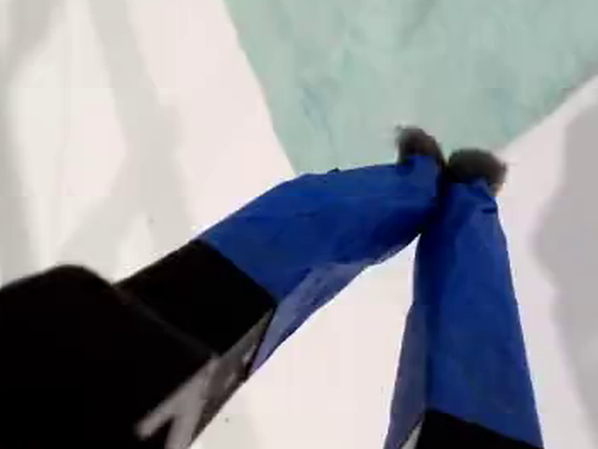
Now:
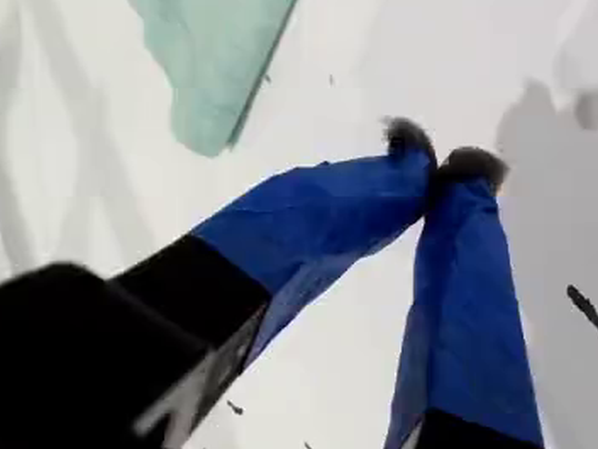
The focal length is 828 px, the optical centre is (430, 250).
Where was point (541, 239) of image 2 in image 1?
out of view
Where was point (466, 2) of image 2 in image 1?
out of view
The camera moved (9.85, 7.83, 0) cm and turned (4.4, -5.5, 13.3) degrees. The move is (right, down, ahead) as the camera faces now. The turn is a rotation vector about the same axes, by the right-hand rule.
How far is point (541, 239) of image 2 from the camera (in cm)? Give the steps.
Match in image 1: out of view, so can't triangulate
Depth ≈ 18.9 cm
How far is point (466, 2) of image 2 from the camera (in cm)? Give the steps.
Match in image 1: out of view, so can't triangulate
Depth ≈ 19.7 cm
